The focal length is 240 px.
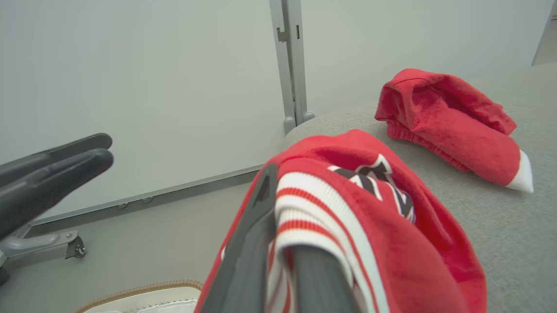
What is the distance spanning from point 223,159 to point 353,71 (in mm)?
512

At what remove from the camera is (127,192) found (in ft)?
2.59

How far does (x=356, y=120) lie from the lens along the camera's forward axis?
17.66 inches

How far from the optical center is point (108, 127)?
66.8 centimetres

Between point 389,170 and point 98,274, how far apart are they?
2.800 feet

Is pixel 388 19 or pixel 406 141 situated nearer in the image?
pixel 406 141

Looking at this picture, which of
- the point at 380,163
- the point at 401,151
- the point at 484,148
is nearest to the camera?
the point at 380,163

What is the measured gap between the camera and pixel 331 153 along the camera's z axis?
0.11 meters

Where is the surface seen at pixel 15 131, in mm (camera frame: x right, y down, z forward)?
(-730, -70, 611)

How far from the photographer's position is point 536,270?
0.19 m

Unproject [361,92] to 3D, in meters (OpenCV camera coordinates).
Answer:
(0.279, -0.217, 0.805)

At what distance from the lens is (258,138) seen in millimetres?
804

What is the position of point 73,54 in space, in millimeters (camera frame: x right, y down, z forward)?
(-509, -256, 558)

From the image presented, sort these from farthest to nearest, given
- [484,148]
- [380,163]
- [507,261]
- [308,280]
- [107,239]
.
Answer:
1. [107,239]
2. [484,148]
3. [507,261]
4. [380,163]
5. [308,280]

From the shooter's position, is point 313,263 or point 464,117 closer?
point 313,263

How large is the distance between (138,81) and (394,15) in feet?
2.48

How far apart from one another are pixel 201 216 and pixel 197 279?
0.724 feet

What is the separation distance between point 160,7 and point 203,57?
149 millimetres

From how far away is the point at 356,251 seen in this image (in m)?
0.07

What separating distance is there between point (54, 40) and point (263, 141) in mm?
610

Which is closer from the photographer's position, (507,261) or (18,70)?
(507,261)

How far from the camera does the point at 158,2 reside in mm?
550

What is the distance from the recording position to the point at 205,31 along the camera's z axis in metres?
0.61
